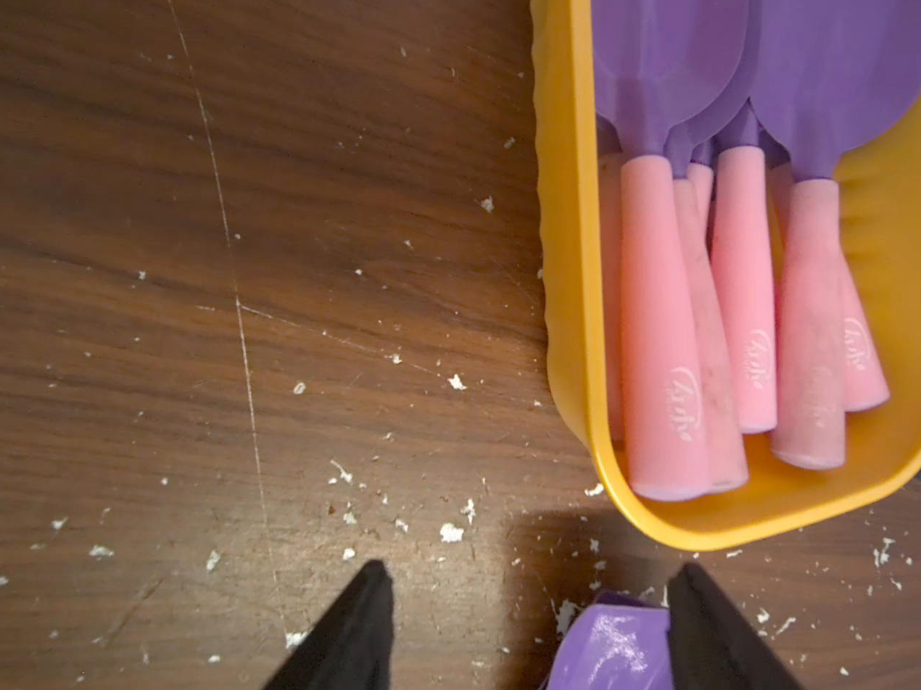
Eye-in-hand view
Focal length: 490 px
Operator: If this photo were rotated 180 degrees, would the pink handle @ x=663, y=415 end up right of centre?
Robot: no
Operator: When listing objects in order starting from the image's right edge, does the pink handle come after or before the gripper?
Robot: before
Operator: Does dragging the yellow box @ x=910, y=177 rightward take it away from the middle of the image?
Robot: yes
Operator: In a per-half count of items, which half's total, left or right, does the yellow box @ x=910, y=177 not add to?
Robot: left
